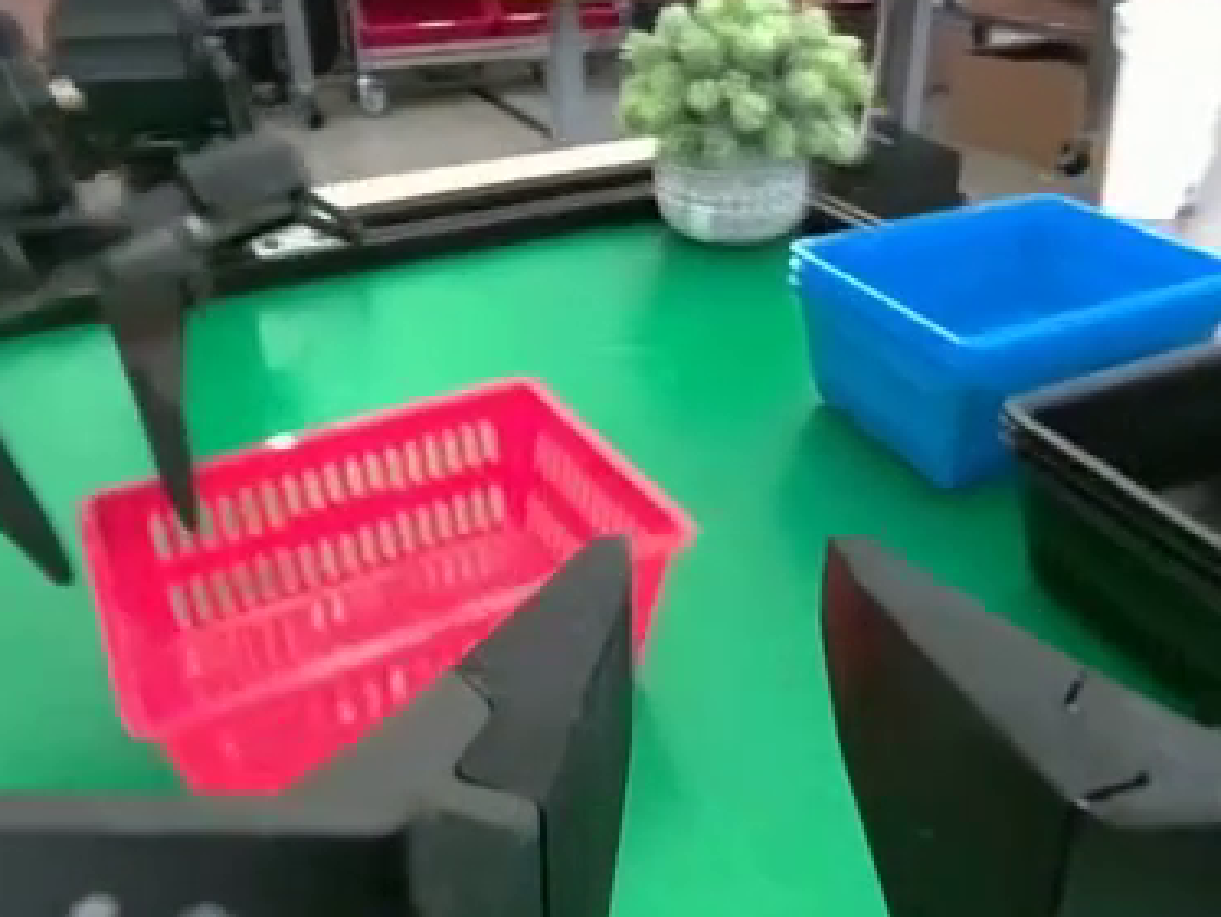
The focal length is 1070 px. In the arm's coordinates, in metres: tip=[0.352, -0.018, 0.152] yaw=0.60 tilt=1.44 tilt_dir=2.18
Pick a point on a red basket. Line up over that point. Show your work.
Red basket: pixel (296, 614)
Spot straight below the gripper: below the picture
Error right in the picture ≈ -0.127 m
Error up in the picture ≈ 0.185 m
Picture right, in the arm's axes = (cos(yaw), sin(yaw)) = (cos(0.60), sin(0.60)) = (0.825, 0.565)
Picture up, in the arm's axes = (-sin(yaw), cos(yaw)) = (-0.565, 0.825)
Move = error right × picture right + error up × picture up = -0.127 × (0.825, 0.565) + 0.185 × (-0.565, 0.825) = (-0.209, 0.081) m
Goal = tip + move = (0.352, -0.018) + (-0.209, 0.081) = (0.143, 0.063) m
Length of the move = √((-0.209)² + 0.081²) = 0.224 m
Already lined up (within 0.02 m)? 0.224 ≥ 0.02, so no
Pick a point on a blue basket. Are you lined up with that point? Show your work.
Blue basket: pixel (986, 302)
Spot straight below the gripper: below the picture
Error right in the picture ≈ 0.151 m
Error up in the picture ≈ 0.374 m
Picture right, in the arm's axes = (cos(yaw), sin(yaw)) = (cos(0.60), sin(0.60)) = (0.825, 0.565)
Picture up, in the arm's axes = (-sin(yaw), cos(yaw)) = (-0.565, 0.825)
Move = error right × picture right + error up × picture up = 0.151 × (0.825, 0.565) + 0.374 × (-0.565, 0.825) = (-0.087, 0.394) m
Goal = tip + move = (0.352, -0.018) + (-0.087, 0.394) = (0.265, 0.376) m
Length of the move = √((-0.087)² + 0.394²) = 0.403 m
Lined up (within 0.02 m)? 0.403 ≥ 0.02, so no
